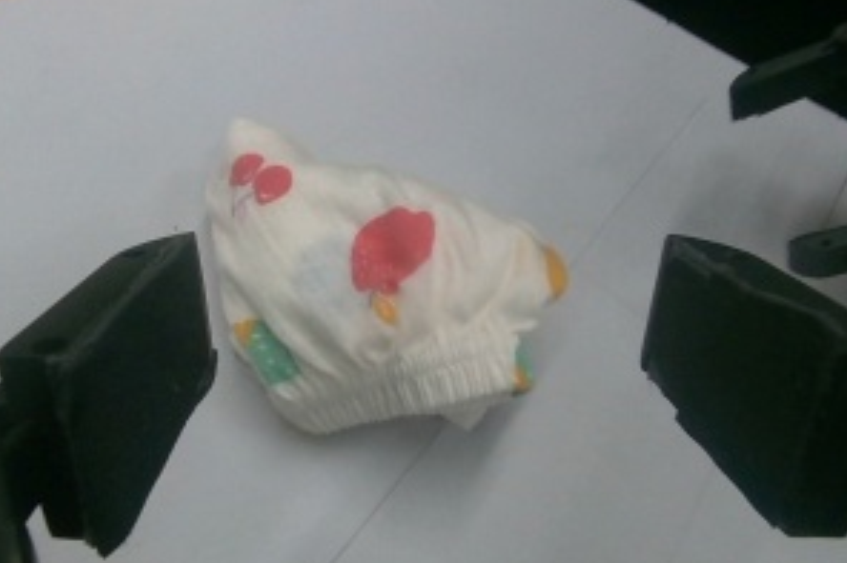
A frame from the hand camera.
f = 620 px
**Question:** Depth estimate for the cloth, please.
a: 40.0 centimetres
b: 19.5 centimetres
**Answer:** b: 19.5 centimetres

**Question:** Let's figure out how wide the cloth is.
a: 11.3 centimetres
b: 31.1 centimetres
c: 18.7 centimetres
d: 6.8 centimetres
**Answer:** a: 11.3 centimetres

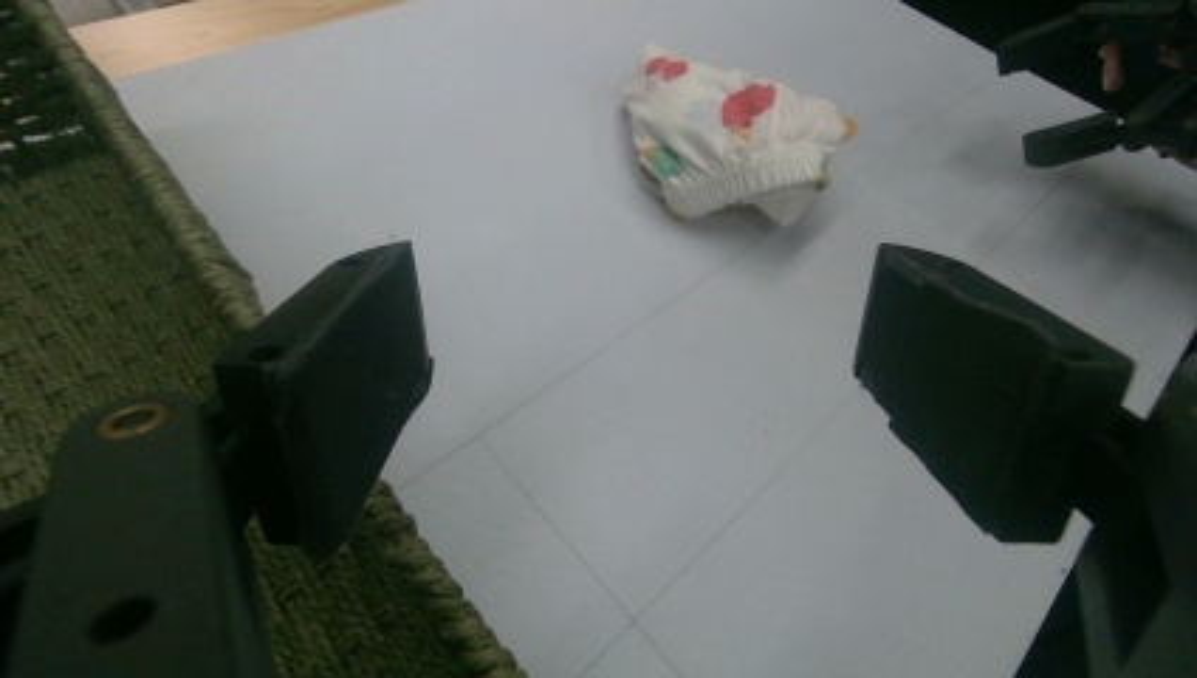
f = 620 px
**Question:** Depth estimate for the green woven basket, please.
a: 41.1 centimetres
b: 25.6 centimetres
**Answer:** b: 25.6 centimetres

